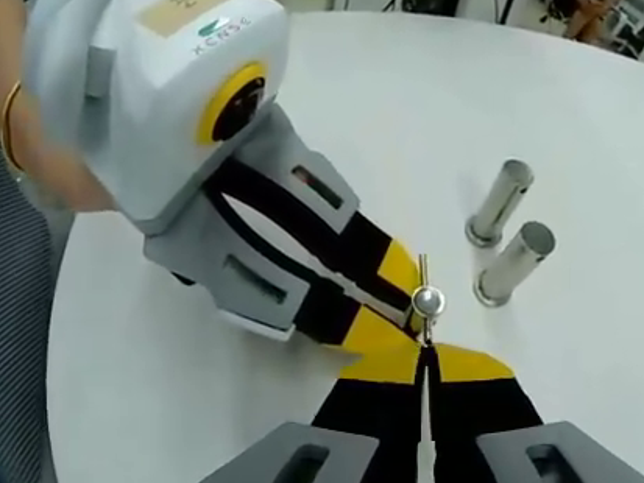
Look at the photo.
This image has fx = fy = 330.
Prompt: Depth of the upright metal pin at (428,303) from the viewer? Answer in a sentence.
Response: I'd estimate 12.9 centimeters.

Prompt: Which is farther from the spot the photo was taken from, the spot at pixel (601,236) or the spot at pixel (276,267)? Answer in a sentence.
Response: The farther one is the spot at pixel (601,236).

Prompt: Let me know the depth of the spot at pixel (307,415). Answer in a sentence.
Response: That's 16.1 centimeters.

Prompt: distance the upright metal pin at (428,303) and the spot at pixel (276,267)
Answer in a sentence.
Response: It's about 6.2 centimeters.

